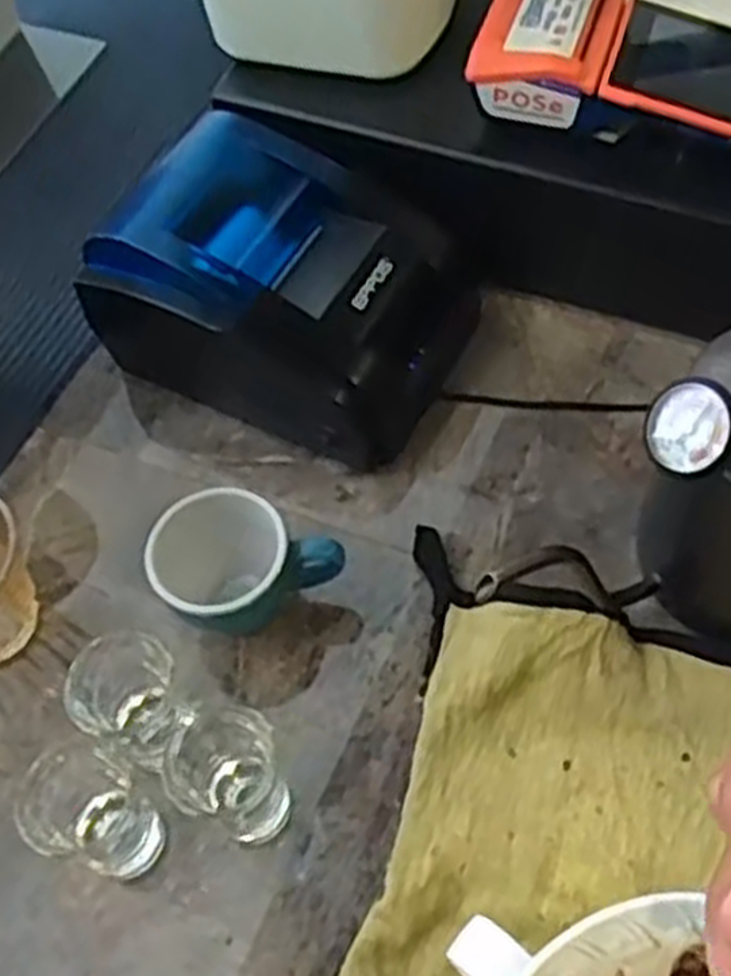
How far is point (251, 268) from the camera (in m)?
0.52
